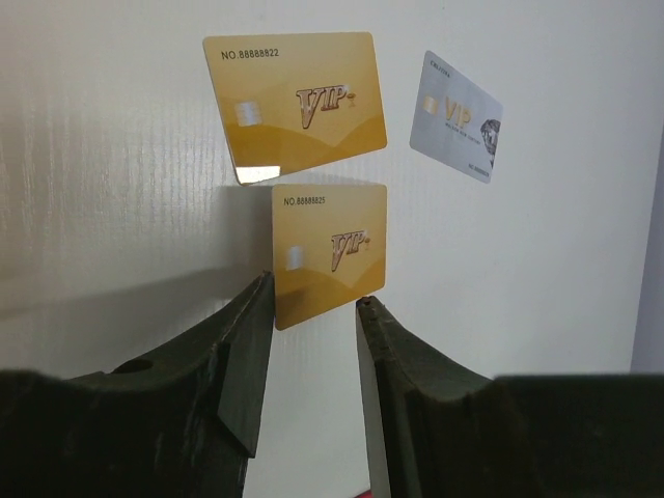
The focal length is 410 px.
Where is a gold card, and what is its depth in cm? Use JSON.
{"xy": [298, 95], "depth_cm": 16.9}
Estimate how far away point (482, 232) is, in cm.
27.4
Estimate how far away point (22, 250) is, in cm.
11.7
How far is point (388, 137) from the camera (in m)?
0.21
